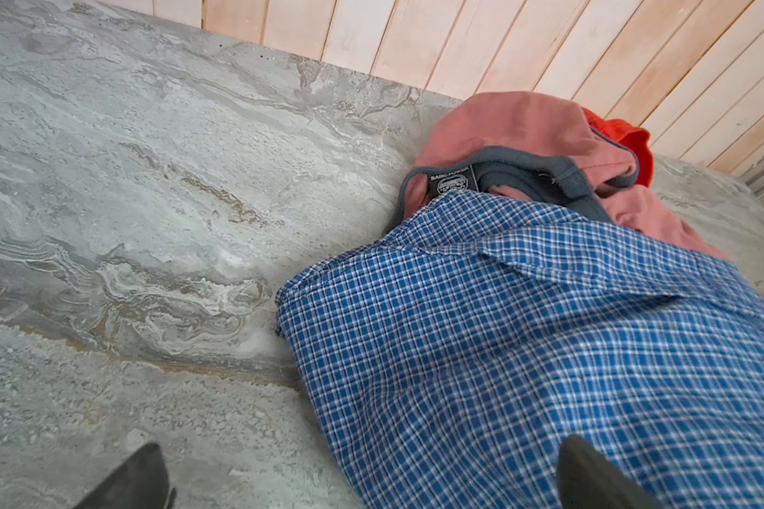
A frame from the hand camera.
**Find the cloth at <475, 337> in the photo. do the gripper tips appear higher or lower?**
In the photo, the gripper tips appear lower than the cloth at <475, 337>.

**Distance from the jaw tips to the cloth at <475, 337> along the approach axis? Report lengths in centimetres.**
Still 10.2 centimetres.

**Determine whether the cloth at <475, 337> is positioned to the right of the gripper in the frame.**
yes

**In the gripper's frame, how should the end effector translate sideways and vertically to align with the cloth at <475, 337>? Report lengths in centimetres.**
Move the gripper 6.0 centimetres to the right and 5.5 centimetres down.

